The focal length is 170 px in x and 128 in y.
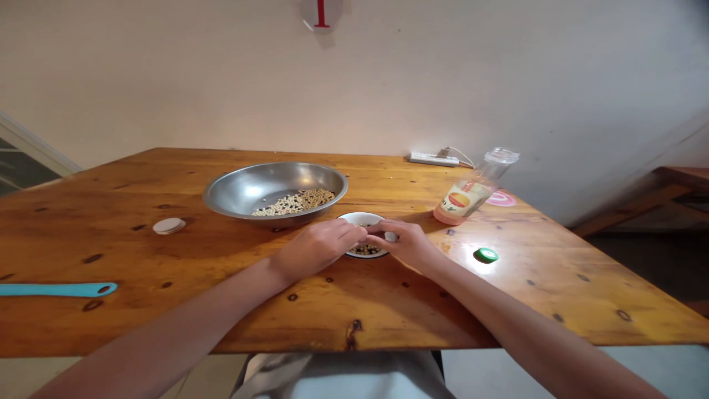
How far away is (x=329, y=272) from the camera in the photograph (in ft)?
0.851

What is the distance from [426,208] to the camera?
1.339ft

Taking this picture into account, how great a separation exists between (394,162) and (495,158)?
39.8 centimetres

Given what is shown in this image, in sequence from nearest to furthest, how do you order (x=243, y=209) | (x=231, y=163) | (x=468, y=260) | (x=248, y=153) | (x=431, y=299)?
(x=431, y=299), (x=468, y=260), (x=243, y=209), (x=231, y=163), (x=248, y=153)

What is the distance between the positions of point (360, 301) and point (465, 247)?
223mm

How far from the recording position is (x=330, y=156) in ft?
2.156

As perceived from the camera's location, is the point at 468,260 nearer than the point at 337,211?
Yes

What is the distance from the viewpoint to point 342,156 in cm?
66.8

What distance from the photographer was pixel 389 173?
0.559 meters

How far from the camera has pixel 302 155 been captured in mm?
655

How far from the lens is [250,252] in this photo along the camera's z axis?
27.9 cm

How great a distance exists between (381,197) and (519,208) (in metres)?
0.348

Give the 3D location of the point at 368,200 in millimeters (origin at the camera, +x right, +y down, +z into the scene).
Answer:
(52, 3, 420)

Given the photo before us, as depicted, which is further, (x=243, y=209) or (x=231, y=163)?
(x=231, y=163)

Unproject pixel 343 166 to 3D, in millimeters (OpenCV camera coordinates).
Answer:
(-14, -148, 585)

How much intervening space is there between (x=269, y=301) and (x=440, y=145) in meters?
0.800

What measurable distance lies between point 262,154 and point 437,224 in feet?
2.096

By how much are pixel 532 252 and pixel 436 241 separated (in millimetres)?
170

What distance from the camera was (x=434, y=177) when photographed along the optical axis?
55.1 cm

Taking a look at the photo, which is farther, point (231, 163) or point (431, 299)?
point (231, 163)

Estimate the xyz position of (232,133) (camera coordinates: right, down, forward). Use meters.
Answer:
(-0.428, -0.325, 0.643)

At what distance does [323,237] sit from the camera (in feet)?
0.626

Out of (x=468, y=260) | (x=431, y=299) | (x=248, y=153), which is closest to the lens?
(x=431, y=299)
